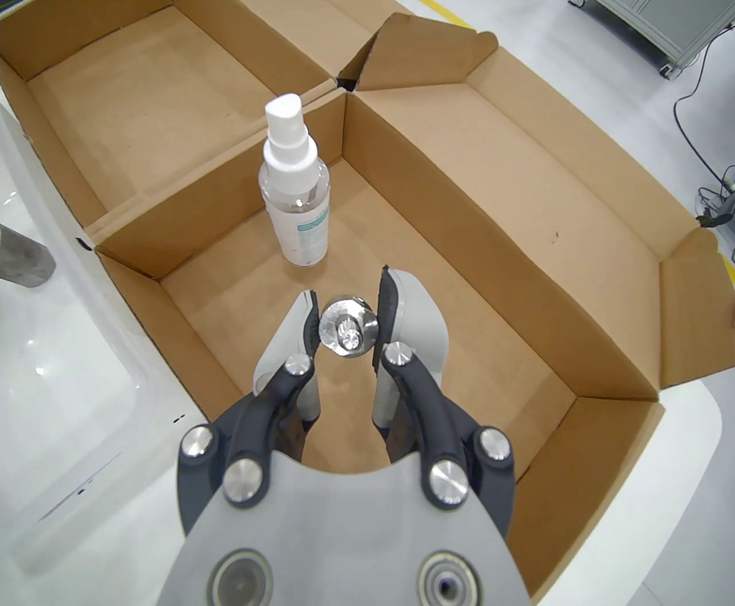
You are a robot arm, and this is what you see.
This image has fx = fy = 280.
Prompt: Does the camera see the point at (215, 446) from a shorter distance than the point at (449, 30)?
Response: Yes

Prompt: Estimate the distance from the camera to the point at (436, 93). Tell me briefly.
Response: The point at (436, 93) sits 0.265 m from the camera.

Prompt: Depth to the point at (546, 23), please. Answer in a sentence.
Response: The point at (546, 23) has a depth from the camera of 1.435 m.

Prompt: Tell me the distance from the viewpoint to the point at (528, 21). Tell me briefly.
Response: The camera depth at the point at (528, 21) is 1.410 m.

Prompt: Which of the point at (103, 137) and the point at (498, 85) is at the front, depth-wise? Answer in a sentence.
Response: Comparing the point at (103, 137) with the point at (498, 85), the nearer to the camera is the point at (103, 137).

